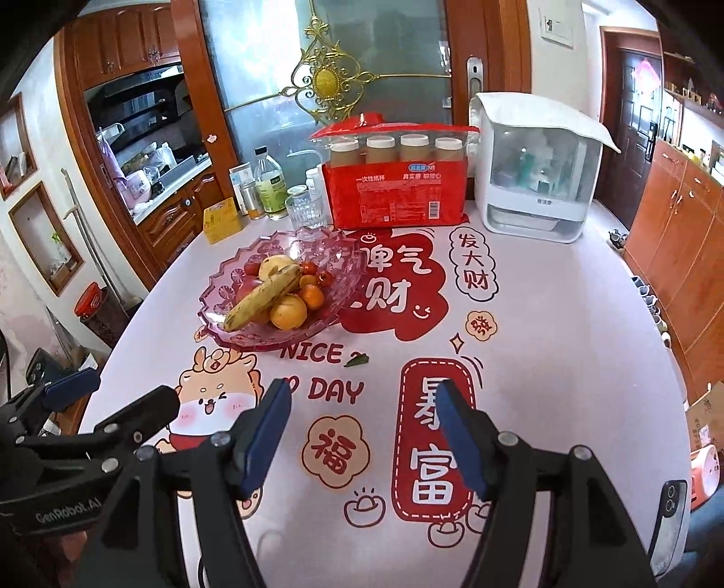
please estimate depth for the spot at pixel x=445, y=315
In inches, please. 16.0in
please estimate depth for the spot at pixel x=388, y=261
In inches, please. 20.0in
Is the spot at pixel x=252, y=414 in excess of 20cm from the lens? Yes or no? no
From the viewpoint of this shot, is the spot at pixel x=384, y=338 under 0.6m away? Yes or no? yes
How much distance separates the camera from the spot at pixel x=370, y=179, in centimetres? 48.9cm
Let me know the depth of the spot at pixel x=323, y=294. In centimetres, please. 42.7cm
